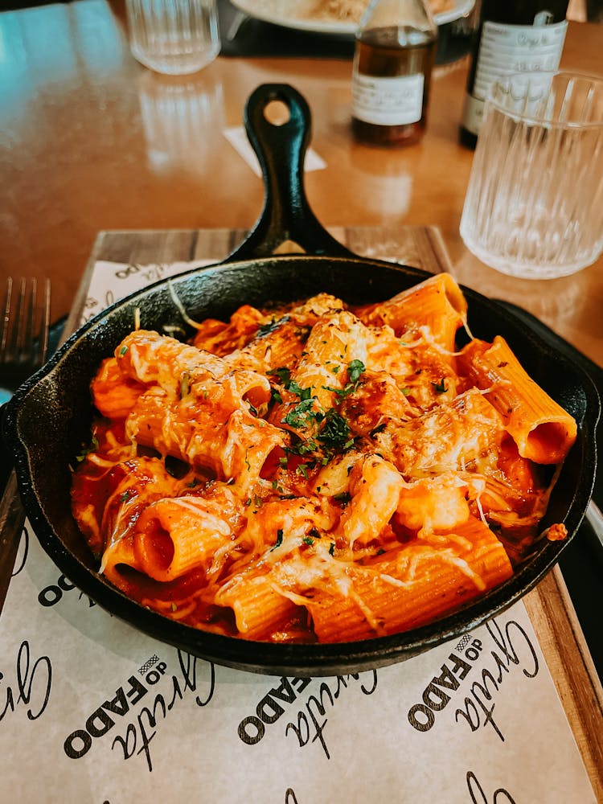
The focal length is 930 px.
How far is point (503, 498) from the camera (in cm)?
28.8
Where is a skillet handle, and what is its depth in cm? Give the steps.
Position in the image: (282, 178)
Endpoints: (272, 84), (305, 252)
Apparent size = √((305 - 272)² + (252 - 84)²) = 171 px
Real size ≈ 6.8 cm
Distance from the camera = focal length × real size / apparent size = 930 × 6.8 / 171 = 37.0 cm
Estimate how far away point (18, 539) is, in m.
0.31
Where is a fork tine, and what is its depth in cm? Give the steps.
Position in the image: (45, 323)
Endpoints: (41, 364), (47, 279)
Apparent size = √((47 - 41)² + (364 - 279)²) = 85 px
Real size ≈ 3.6 cm
Distance from the camera = focal length × real size / apparent size = 930 × 3.6 / 85 = 39.4 cm
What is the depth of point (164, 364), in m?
0.30
